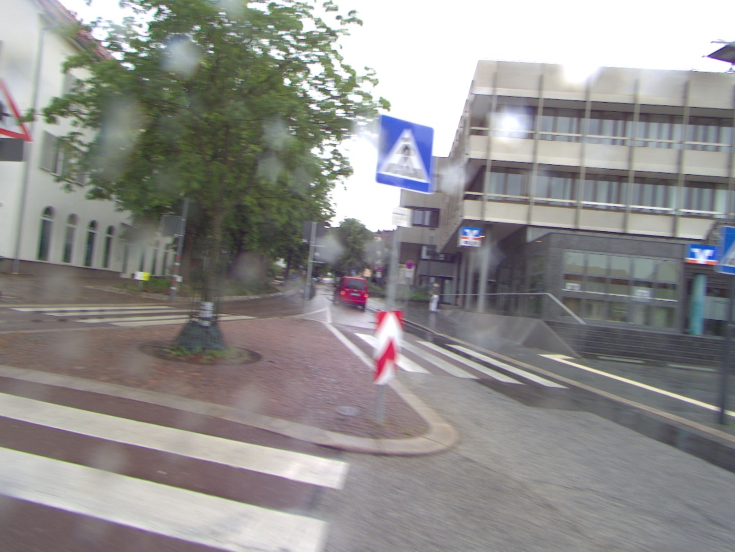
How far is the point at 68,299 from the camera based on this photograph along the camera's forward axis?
13591 mm

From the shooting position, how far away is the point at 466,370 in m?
9.94

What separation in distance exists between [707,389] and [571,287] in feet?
34.4

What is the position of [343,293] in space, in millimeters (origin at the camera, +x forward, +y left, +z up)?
(27182, 1467, -1016)

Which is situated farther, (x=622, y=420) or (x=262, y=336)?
(x=262, y=336)

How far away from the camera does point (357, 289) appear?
1067 inches

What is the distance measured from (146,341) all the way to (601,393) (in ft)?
28.8

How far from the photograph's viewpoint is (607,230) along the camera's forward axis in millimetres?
24746

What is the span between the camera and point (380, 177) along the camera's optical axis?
4.89 meters

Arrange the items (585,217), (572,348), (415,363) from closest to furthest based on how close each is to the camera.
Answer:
(415,363)
(572,348)
(585,217)

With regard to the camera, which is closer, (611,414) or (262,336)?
(611,414)

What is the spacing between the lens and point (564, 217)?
81.9 ft

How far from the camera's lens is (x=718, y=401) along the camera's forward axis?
922cm

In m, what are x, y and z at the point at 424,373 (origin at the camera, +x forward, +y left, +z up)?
(8.78, -1.09, -1.83)

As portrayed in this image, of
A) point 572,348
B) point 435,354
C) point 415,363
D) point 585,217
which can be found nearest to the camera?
point 415,363

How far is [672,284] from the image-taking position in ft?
67.5

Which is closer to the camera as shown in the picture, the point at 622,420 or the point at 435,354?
the point at 622,420

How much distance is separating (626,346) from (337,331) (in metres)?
9.25

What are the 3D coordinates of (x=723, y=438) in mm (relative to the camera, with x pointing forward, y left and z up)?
(6734, -5237, -2295)

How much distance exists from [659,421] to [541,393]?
74.0 inches

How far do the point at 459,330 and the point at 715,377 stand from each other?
8.86m

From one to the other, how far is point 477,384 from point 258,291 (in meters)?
21.6

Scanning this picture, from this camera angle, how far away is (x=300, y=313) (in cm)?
1878
